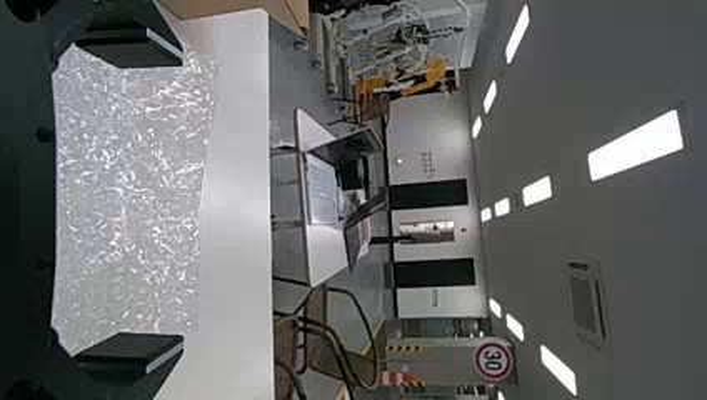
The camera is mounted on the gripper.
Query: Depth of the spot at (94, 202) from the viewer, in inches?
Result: 10.5 inches.
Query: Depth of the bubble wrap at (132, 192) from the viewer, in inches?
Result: 11.9 inches.
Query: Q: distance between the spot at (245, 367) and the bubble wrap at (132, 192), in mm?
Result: 325 millimeters.
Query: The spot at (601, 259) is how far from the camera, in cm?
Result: 337.8 centimeters.
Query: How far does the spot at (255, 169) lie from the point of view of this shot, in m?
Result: 0.605 meters.
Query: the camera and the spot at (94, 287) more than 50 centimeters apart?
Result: No.
